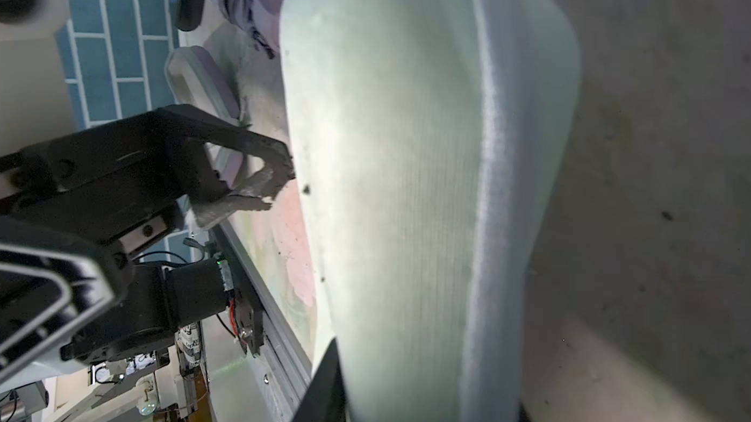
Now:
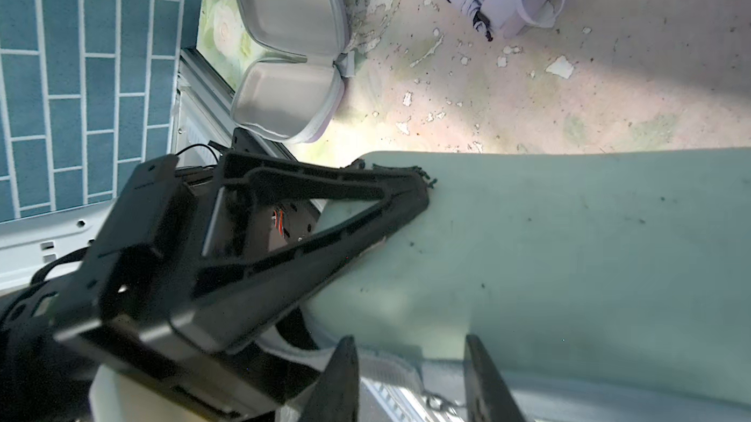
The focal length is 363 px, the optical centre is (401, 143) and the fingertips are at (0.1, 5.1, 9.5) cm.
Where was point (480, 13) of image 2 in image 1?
[255, 31]
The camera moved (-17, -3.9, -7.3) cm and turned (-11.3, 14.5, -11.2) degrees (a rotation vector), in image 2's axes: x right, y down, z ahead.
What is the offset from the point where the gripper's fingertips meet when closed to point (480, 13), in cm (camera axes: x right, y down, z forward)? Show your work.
In image 1: (255, 31)
Lens distortion: small
With the camera's turn undone = (255, 31) rotated by (11.3, -14.5, 11.2) degrees = (151, -124)
Parallax in x = 151 − 480 = -329 px
Pixels from centre = 151 − 401 = -250 px
Depth = (focal length × move right − pixels from centre × move ahead) ÷ parallax = (363 × (-17) − (-250) × (-7.3)) ÷ (-329) = (-6171 − 1825) ÷ (-329) = -7996 ÷ (-329) = 24.3 cm
Right of the camera ≈ 5.3 cm
Down from the camera ≈ -8.1 cm
From the fingertips = (right, down, depth) − fingertips = (5.3, -8.1, 24.3) − (0.1, 5.1, 9.5) = (5.2, -13.2, 14.8) cm
Is that point where the fingertips would close? no
